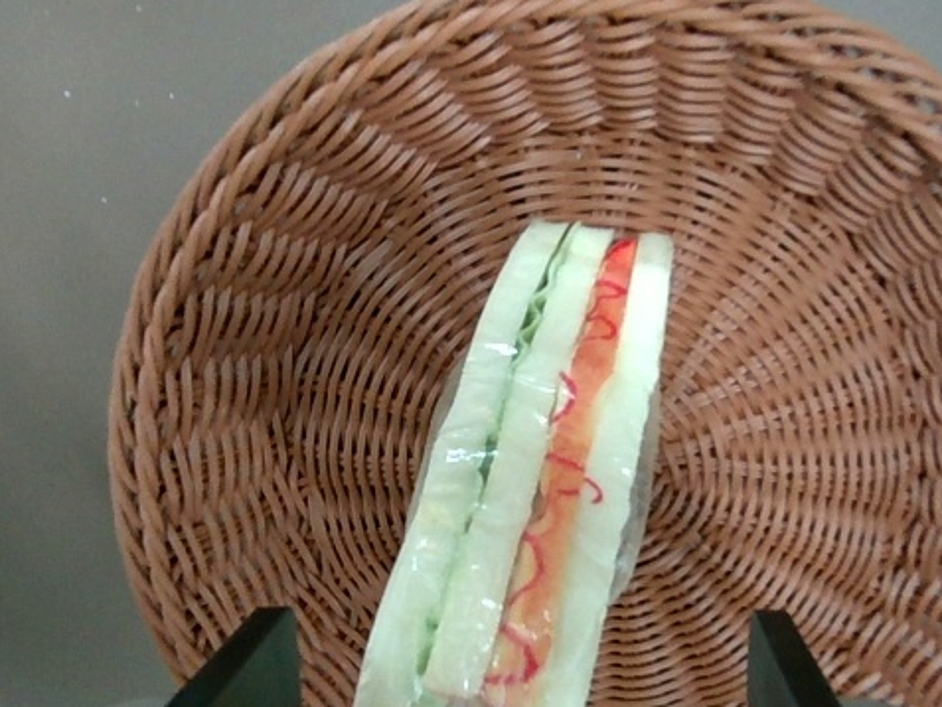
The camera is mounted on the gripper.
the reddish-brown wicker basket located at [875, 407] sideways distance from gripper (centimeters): 11 to the right
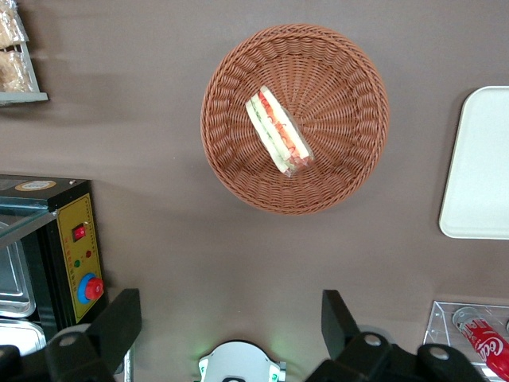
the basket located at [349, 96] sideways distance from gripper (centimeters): 17 to the right
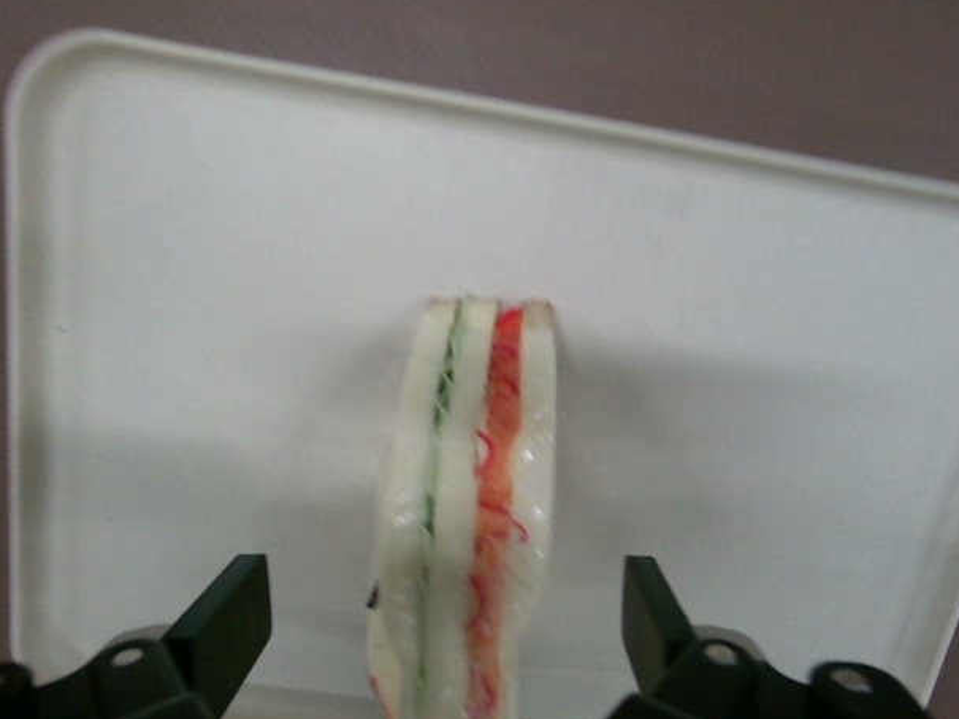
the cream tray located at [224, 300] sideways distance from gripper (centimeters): 9 to the left
